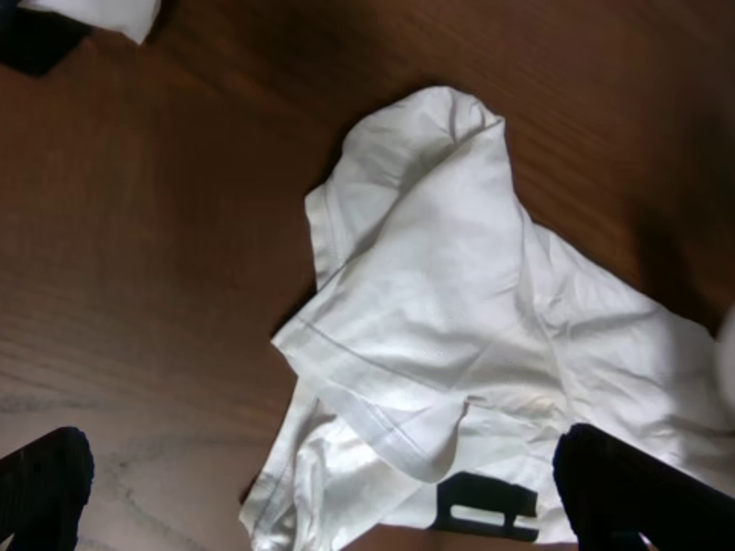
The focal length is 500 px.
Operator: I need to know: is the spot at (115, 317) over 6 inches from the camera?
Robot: yes
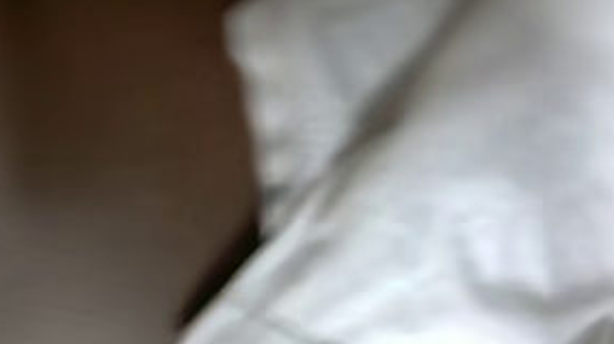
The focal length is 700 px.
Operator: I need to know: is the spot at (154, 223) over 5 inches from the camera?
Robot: yes
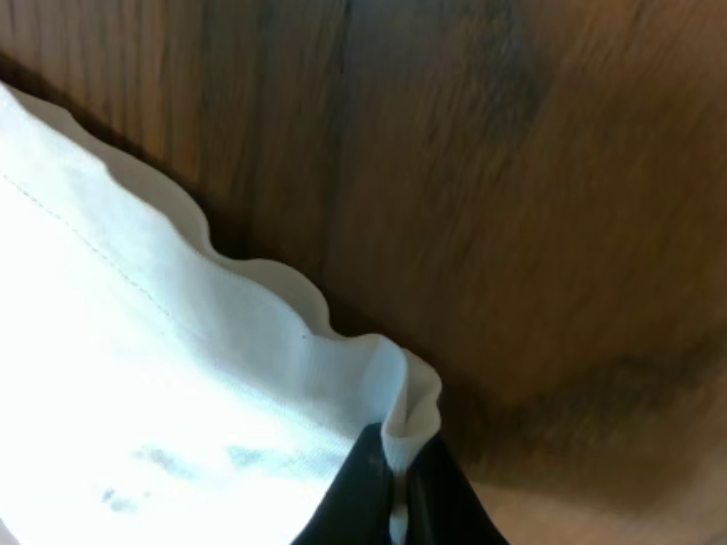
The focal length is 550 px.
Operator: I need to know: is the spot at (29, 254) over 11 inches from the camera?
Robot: no
